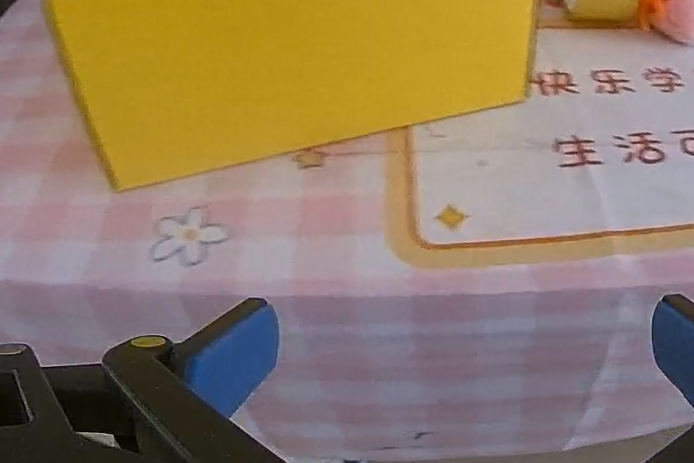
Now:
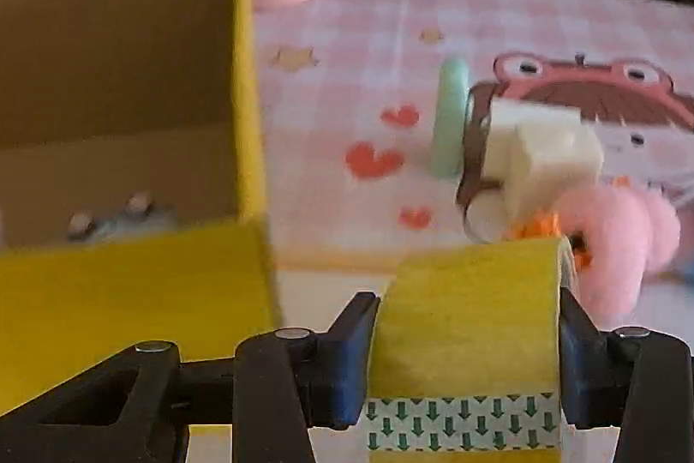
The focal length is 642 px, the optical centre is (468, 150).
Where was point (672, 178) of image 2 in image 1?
out of view
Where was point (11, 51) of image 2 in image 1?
out of view
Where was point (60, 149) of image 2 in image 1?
out of view
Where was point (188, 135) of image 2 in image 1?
out of view
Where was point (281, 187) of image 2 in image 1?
out of view
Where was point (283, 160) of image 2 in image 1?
out of view
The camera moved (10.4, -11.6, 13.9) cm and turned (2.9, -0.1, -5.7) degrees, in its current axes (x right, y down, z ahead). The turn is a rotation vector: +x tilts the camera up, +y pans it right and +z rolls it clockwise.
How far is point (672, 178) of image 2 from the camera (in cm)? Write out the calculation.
In image 1: out of view, so can't triangulate
Depth by eye ≈ 38.6 cm
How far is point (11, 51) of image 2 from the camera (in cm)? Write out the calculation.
In image 1: out of view, so can't triangulate
Depth by eye ≈ 29.3 cm
